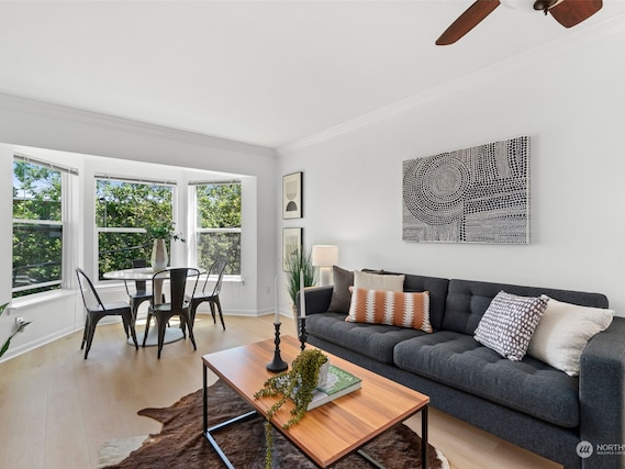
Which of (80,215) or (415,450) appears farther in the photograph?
(80,215)

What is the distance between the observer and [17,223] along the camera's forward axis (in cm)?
344

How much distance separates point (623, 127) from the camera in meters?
2.09

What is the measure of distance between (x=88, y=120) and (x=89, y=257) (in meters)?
1.82

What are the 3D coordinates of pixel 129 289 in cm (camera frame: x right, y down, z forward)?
(-263, 79, 459)

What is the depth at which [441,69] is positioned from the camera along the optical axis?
2.66 metres

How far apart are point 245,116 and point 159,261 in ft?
6.59

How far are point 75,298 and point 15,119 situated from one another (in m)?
2.13

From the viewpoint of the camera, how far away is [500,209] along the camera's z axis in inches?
101

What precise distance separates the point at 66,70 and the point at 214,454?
3022 mm

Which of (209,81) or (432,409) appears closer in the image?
(432,409)

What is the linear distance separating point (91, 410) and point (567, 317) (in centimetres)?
313

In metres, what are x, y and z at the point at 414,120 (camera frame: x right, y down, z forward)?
(1.01, -1.13, 3.22)

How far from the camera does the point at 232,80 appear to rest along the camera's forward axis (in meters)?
2.78

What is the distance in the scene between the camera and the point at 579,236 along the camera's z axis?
2.25 meters

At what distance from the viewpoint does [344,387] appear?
5.09 feet

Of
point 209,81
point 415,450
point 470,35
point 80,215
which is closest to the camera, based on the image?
point 415,450

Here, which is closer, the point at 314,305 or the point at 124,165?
the point at 314,305

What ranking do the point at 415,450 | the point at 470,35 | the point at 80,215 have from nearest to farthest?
the point at 415,450
the point at 470,35
the point at 80,215

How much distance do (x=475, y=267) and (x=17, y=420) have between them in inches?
139

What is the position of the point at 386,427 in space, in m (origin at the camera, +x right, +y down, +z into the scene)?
(0.29, 0.78, 1.31)

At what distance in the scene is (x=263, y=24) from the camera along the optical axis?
2.06 meters

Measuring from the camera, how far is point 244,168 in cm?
477
